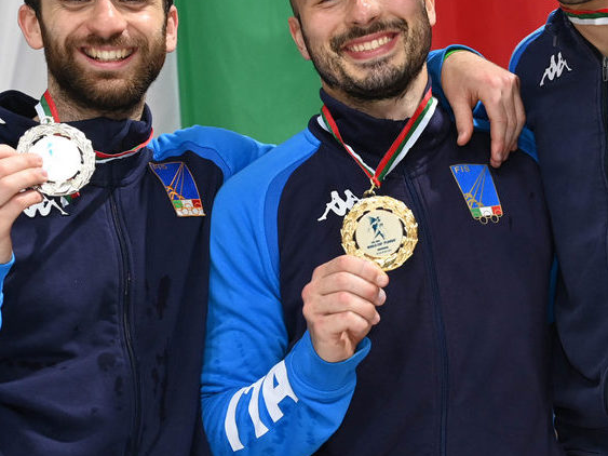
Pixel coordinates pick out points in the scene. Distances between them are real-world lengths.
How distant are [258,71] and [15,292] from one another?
1039 millimetres

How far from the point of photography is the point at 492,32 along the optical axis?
9.67 ft

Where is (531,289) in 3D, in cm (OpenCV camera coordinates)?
(43, 12, 214)

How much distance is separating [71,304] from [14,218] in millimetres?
281

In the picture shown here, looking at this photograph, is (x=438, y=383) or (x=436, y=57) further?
(x=436, y=57)

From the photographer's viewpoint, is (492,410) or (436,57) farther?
(436,57)

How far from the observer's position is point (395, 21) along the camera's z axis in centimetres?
226

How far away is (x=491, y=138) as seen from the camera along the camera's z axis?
2.21 metres

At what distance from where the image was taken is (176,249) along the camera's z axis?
2.21 m

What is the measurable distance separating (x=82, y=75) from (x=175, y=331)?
52 cm

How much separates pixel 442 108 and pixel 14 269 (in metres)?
0.90

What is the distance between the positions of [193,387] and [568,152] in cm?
83

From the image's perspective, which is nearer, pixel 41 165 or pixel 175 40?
pixel 41 165

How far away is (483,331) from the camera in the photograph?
2097 millimetres

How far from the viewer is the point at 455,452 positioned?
2039 mm

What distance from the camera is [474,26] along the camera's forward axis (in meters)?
2.95

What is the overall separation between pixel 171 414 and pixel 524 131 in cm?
90

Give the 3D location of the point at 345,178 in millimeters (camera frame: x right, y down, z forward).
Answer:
(81, -97, 2240)

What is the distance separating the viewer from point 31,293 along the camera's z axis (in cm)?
209

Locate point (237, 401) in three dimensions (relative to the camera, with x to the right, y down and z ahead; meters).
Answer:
(-0.12, 0.32, 2.13)

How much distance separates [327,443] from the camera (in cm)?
215
